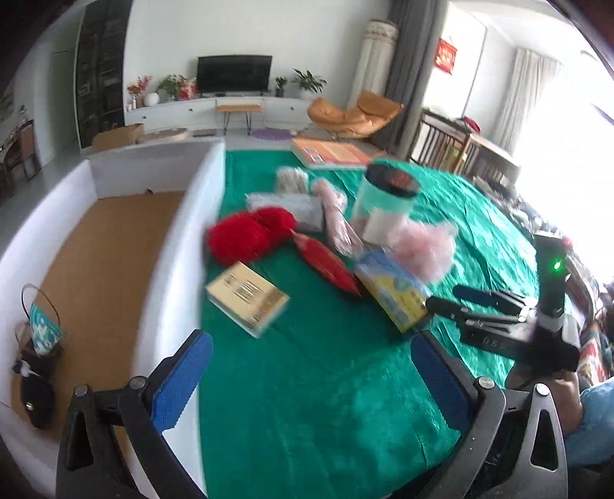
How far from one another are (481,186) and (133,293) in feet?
4.475

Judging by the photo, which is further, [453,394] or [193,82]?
[193,82]

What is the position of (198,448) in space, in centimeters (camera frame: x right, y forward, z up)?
(-9.5, 13.7, -15.7)

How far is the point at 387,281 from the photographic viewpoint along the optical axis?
25.3cm

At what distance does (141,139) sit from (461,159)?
11.018 ft

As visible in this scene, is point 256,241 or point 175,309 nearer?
point 175,309

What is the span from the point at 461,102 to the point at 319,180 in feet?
9.767

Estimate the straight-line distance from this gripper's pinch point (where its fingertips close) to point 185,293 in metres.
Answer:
0.113

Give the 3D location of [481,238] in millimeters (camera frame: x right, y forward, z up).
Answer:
(432, 483, 62)

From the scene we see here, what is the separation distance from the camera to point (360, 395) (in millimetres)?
201

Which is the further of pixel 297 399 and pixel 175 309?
pixel 297 399

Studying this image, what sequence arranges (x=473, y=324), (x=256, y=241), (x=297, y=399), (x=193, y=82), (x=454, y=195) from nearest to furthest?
(x=473, y=324)
(x=297, y=399)
(x=256, y=241)
(x=454, y=195)
(x=193, y=82)

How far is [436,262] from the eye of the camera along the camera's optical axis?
0.263 meters

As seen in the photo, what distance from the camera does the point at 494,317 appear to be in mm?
137

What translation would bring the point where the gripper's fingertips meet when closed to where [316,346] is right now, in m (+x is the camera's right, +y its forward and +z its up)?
(0.006, 0.104, -0.051)

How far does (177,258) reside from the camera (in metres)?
0.156

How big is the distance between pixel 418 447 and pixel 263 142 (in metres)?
2.432

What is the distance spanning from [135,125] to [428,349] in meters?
3.079

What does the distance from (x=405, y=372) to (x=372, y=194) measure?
0.225 metres

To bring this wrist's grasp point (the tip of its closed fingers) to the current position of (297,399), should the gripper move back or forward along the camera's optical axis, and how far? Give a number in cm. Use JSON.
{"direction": "forward", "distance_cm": 5.9}

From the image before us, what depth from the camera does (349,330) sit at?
0.254m

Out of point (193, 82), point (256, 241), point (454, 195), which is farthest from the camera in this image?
point (193, 82)

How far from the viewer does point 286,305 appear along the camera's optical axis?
264 mm

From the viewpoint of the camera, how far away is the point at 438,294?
31.9 centimetres

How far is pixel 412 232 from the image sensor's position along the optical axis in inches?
11.55

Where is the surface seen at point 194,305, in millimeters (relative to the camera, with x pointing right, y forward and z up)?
(-111, 203, -41)

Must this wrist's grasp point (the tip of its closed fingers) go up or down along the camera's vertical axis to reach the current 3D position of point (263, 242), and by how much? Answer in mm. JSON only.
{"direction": "up", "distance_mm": 60}
